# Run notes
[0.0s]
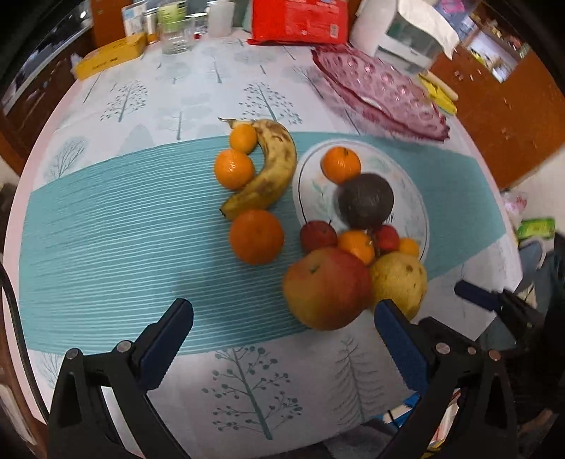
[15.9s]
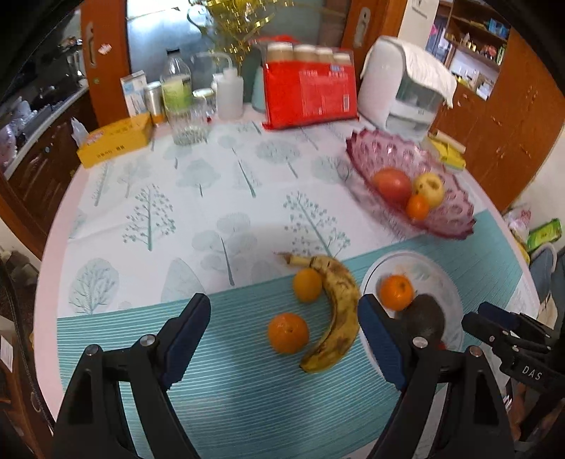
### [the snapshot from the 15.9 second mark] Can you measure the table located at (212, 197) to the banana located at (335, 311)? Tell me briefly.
About 9.1 inches.

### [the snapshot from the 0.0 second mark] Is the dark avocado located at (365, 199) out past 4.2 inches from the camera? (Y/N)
Y

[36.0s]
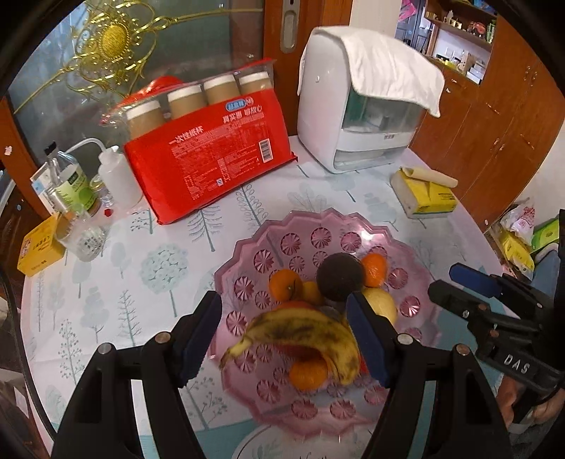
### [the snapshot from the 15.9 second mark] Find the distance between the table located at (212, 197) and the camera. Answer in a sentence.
I'd say 12.1 inches.

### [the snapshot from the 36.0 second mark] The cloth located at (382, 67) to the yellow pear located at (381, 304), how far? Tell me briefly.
Roughly 13.5 inches in a straight line.

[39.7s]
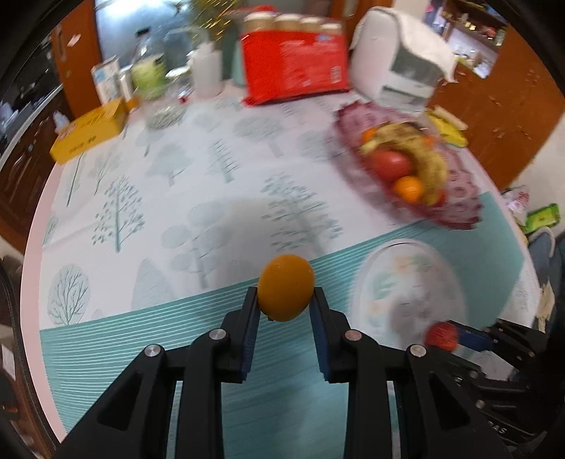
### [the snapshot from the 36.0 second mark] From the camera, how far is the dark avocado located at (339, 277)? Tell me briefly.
Close to 8.8 inches.

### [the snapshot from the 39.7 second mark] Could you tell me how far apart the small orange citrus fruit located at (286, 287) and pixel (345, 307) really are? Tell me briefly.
Just about 5.3 inches.

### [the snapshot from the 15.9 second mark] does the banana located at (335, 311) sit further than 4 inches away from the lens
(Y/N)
Y

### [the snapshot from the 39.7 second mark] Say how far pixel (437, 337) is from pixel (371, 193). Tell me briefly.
Roughly 8.7 inches in a straight line.

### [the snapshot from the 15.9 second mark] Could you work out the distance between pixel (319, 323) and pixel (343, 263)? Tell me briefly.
About 3.4 inches, straight-line.

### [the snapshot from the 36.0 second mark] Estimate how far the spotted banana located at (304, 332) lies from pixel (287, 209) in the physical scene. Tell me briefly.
9.5 inches

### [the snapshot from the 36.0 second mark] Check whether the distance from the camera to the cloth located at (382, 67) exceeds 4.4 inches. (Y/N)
Y

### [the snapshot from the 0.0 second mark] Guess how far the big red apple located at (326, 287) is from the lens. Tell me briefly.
Maybe 5.7 inches.

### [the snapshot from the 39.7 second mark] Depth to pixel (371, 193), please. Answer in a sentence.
The camera is 11.6 inches from pixel (371, 193).

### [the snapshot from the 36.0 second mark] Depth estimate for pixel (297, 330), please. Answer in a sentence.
Pixel (297, 330) sits about 6.7 inches away.

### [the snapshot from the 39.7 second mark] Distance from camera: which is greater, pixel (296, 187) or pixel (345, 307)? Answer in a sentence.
Pixel (296, 187) is deeper.

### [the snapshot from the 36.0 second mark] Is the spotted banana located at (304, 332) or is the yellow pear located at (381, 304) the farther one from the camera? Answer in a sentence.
I think the yellow pear.

